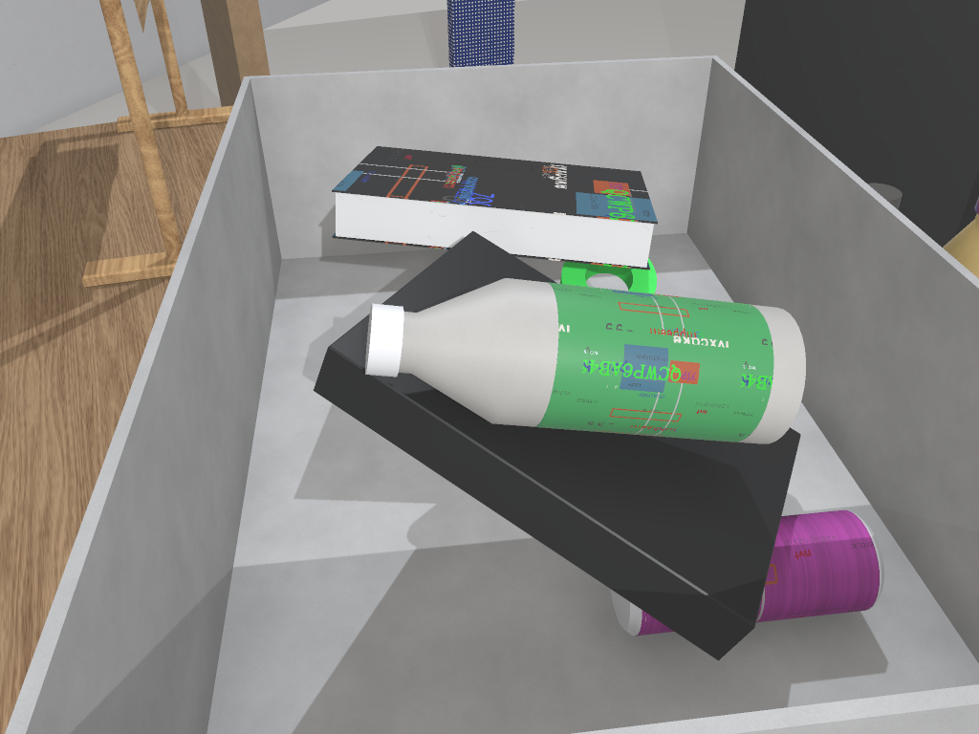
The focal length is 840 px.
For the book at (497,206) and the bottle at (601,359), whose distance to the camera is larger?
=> book
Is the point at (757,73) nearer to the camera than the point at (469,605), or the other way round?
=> point at (469,605)
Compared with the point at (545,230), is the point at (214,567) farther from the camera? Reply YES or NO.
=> NO.
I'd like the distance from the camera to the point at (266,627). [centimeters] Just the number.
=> 45.2
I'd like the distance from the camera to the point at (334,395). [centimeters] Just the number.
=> 38.6
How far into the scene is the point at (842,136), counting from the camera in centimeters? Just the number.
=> 220.1
